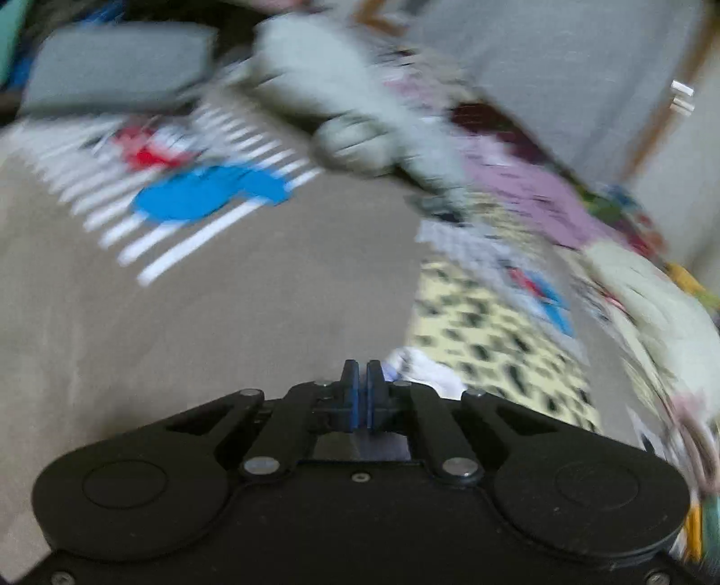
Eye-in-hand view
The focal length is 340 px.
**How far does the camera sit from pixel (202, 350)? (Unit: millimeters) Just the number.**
178

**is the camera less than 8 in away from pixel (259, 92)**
No

